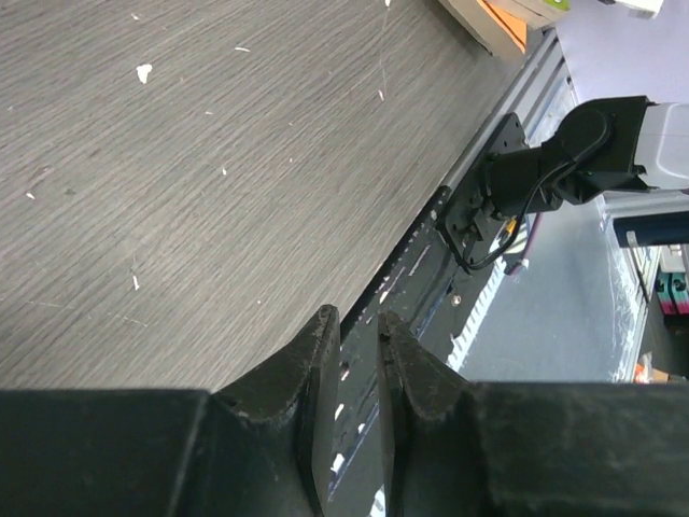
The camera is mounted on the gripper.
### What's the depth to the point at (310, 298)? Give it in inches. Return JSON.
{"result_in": 12.1}

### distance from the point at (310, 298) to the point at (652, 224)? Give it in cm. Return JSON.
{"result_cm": 67.2}

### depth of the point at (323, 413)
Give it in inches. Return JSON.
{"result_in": 3.6}

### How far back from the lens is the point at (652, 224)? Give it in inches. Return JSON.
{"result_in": 28.5}

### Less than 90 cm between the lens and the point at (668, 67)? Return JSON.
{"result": true}

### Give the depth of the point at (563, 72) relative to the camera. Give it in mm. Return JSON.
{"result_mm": 631}

